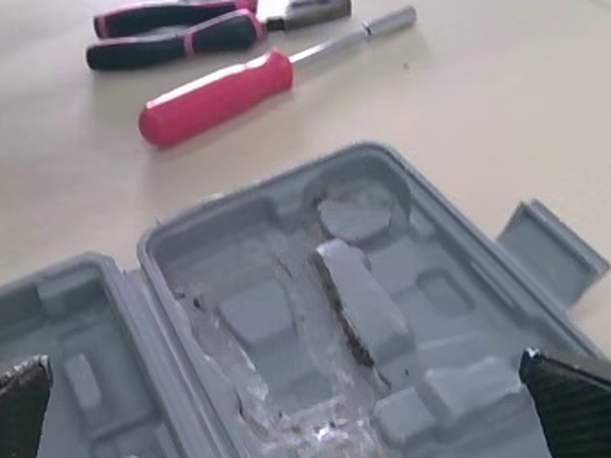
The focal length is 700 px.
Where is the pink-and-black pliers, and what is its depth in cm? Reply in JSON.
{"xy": [224, 23], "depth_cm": 39.8}
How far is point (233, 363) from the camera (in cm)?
26.2
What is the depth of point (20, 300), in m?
0.279
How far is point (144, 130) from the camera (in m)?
0.357
